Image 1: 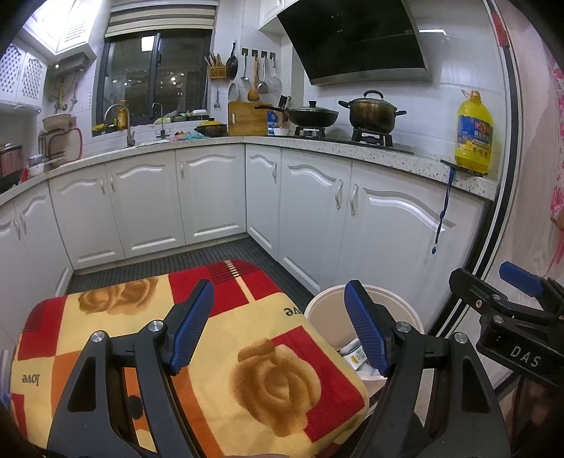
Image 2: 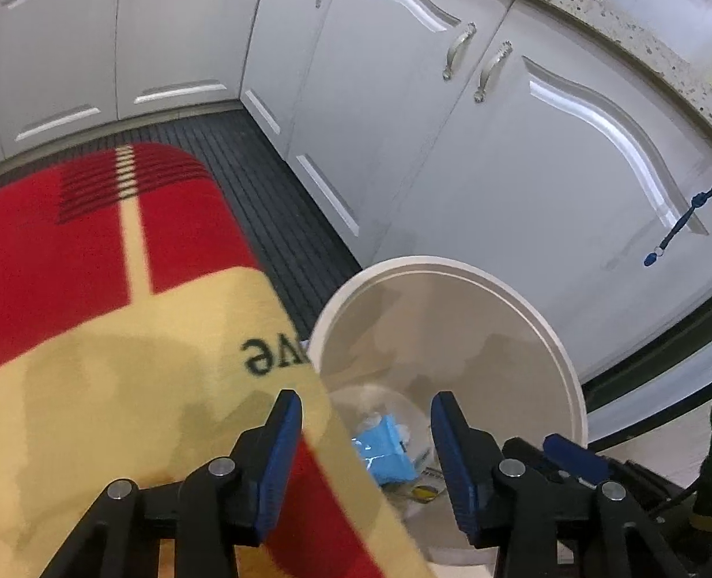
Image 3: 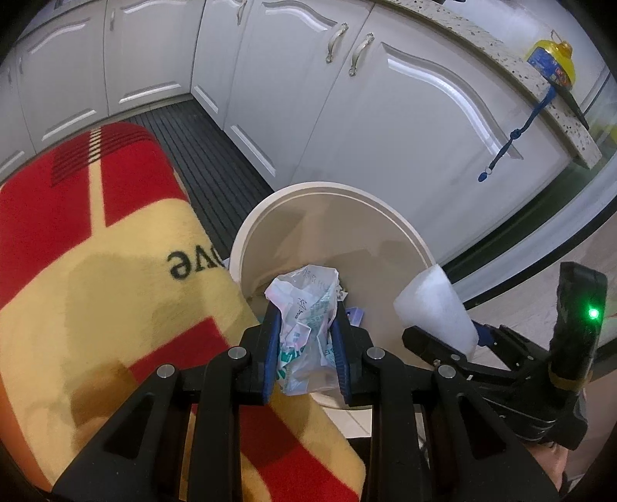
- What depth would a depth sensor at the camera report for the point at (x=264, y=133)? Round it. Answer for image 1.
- 63in
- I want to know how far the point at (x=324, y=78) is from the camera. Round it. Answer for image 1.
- 47in
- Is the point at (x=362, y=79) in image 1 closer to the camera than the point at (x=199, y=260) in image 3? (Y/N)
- N
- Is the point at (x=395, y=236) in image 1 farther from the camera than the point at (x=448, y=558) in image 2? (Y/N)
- Y
